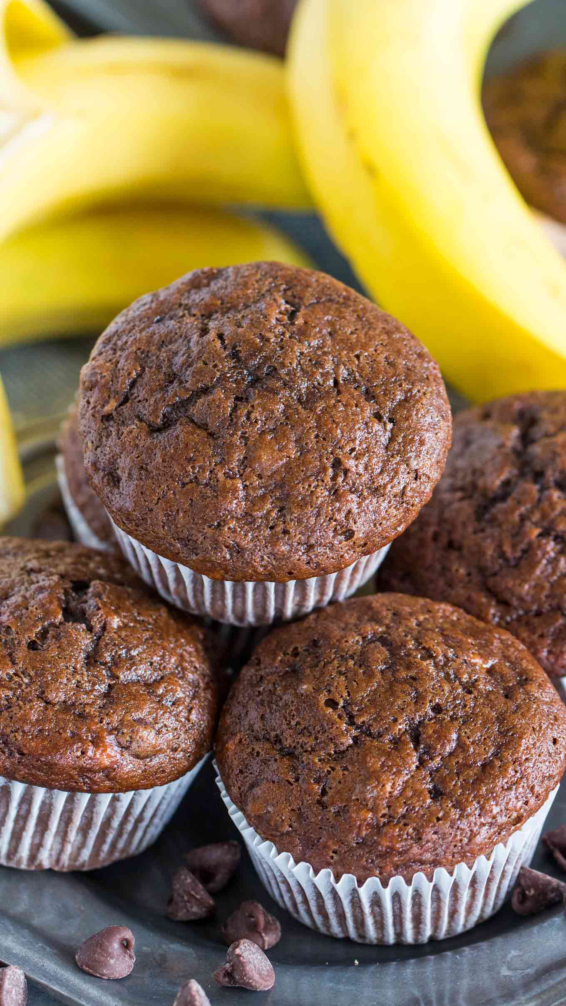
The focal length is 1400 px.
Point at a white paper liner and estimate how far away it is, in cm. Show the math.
Pixel: (398, 895)
Endpoints: (265, 886), (510, 889)
Span in the image = √((510 − 265)² + (889 − 886)²) = 245 px
Actual span ≈ 5.2 cm
Depth = focal length × actual span ÷ span in the image = 1400 × 5.2 ÷ 245 = 29.7 cm
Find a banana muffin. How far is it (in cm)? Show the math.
Pixel: (261, 438)
Endpoints: (83, 434), (448, 441)
Span in the image = √((448 − 83)² + (441 − 434)²) = 365 px
Actual span ≈ 7.6 cm
Depth = focal length × actual span ÷ span in the image = 1400 × 7.6 ÷ 365 = 29.2 cm
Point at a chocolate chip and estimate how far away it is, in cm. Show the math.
Pixel: (246, 968)
Endpoints: (226, 960), (274, 979)
Span in the image = √((274 − 226)² + (979 − 960)²) = 52 px
Actual span ≈ 1.1 cm
Depth = focal length × actual span ÷ span in the image = 1400 × 1.1 ÷ 52 = 29.6 cm
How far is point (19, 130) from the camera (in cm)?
37.3
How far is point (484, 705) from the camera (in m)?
0.291
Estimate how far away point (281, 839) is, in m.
0.287
